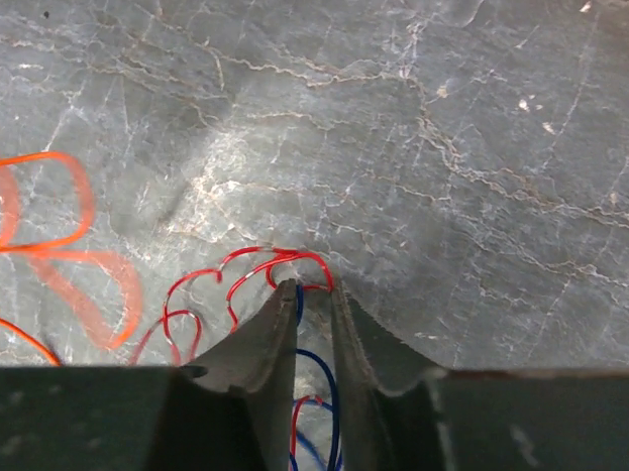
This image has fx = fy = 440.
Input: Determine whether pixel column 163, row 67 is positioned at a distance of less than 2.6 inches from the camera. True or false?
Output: false
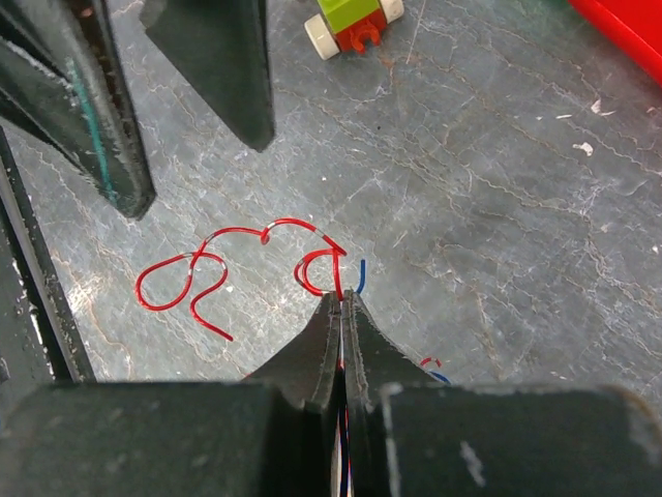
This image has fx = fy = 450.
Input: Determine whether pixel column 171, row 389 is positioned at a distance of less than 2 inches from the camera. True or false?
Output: true
